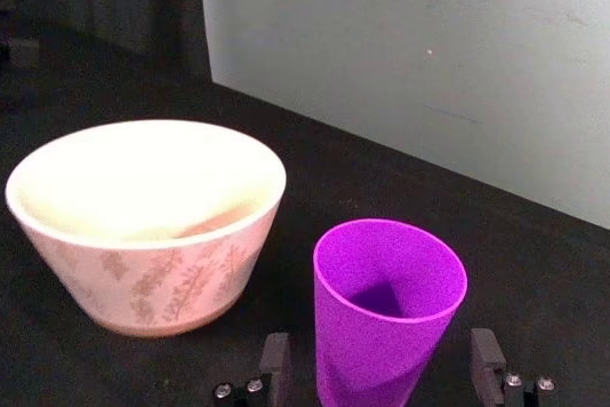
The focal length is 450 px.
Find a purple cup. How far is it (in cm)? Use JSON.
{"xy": [388, 281], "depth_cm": 22.5}
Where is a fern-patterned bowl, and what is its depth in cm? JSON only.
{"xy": [147, 214], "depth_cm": 29.6}
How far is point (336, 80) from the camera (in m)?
0.834
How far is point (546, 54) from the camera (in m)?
0.640
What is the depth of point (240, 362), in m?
0.237
